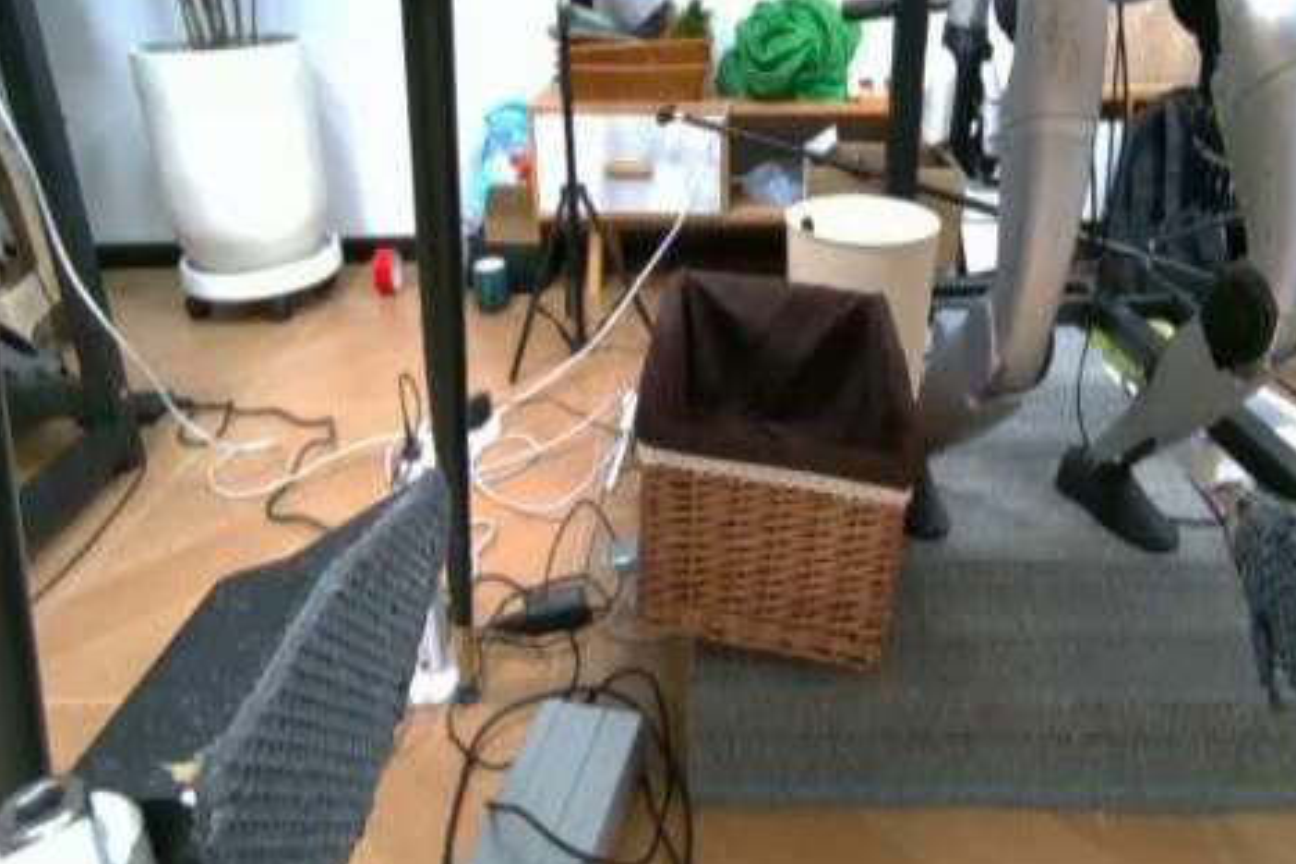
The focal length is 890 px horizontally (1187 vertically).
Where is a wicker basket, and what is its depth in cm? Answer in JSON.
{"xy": [776, 486], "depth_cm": 96.3}
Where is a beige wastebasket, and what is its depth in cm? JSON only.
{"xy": [859, 245], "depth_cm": 130.3}
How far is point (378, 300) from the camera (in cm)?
234.5
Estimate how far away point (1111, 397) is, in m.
1.609
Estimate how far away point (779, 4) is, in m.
2.214
